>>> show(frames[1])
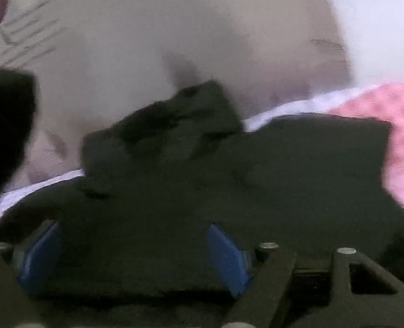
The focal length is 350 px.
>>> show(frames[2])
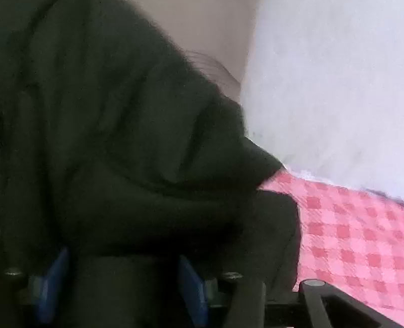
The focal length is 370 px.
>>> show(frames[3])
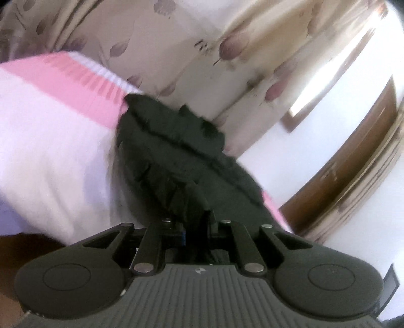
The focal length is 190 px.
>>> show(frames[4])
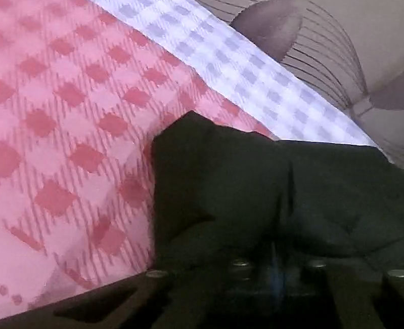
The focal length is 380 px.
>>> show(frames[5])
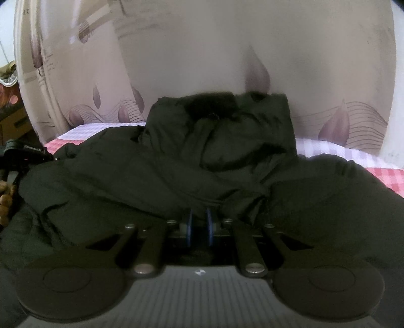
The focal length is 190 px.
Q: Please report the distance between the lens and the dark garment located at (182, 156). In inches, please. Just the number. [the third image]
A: 16.4
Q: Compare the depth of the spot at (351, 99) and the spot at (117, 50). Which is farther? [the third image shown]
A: spot at (351, 99)
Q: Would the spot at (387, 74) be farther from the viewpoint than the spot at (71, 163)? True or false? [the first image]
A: False.
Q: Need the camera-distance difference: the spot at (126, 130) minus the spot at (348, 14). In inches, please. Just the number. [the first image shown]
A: 3.1
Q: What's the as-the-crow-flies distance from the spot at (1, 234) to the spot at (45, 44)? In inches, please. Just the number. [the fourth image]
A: 4.4
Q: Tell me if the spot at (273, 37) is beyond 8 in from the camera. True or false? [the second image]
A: True.
